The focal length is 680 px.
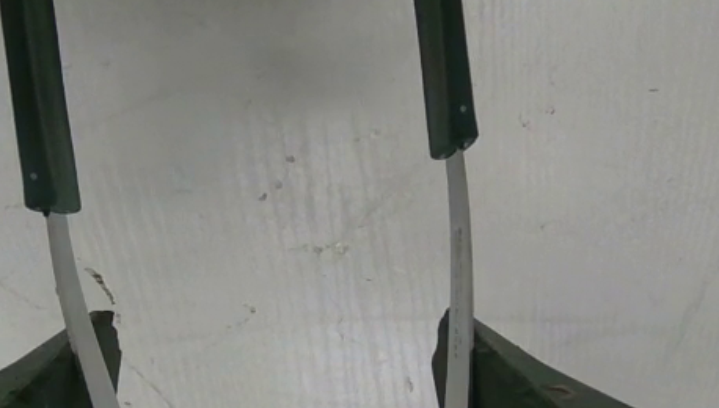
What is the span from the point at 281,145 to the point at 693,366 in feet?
0.62

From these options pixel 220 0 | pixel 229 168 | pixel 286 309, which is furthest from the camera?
pixel 286 309

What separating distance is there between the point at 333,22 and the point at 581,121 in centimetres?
8.6

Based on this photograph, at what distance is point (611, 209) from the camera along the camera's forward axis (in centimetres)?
24.4

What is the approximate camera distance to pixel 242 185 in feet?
0.75

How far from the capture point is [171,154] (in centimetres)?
22.1

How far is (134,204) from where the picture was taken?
0.23 meters

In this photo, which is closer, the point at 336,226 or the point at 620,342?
the point at 336,226

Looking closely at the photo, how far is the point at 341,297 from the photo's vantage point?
25.2 centimetres

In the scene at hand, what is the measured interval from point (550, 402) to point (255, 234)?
157 mm

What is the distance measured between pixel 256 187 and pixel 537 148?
0.09 meters

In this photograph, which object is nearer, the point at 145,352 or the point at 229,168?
the point at 229,168

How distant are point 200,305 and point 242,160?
62 millimetres

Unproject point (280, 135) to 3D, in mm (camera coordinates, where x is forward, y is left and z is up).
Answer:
(221, 26, 22)

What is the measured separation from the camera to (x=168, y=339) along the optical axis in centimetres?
25.5

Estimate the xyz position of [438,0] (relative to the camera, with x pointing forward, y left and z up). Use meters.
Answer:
(0.128, -0.014, 0.037)

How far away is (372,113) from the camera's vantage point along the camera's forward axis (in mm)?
221

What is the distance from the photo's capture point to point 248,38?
8.10 inches

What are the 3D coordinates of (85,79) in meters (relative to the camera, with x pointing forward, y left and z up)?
(0.206, 0.086, 0.039)

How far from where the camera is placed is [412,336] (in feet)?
0.87

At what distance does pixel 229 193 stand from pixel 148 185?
2.8cm

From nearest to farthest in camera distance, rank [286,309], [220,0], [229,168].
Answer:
1. [220,0]
2. [229,168]
3. [286,309]

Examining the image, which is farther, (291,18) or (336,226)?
(336,226)
